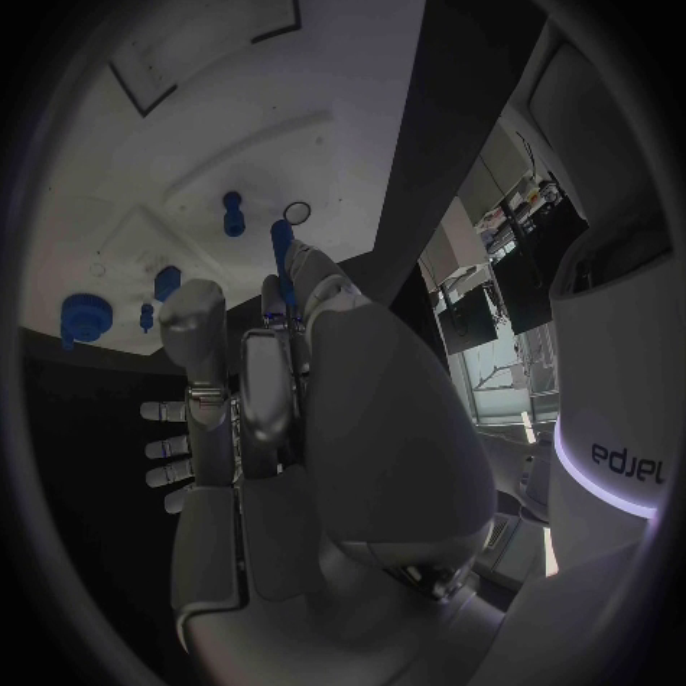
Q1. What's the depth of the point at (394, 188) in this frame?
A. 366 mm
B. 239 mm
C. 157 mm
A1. C.

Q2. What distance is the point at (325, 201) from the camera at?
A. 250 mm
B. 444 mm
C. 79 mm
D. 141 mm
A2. D.

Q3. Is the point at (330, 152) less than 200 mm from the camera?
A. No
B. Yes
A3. B.

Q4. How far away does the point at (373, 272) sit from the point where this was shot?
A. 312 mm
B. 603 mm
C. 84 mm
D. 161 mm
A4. A.

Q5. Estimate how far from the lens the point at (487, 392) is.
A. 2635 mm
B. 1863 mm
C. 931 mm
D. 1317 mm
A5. A.

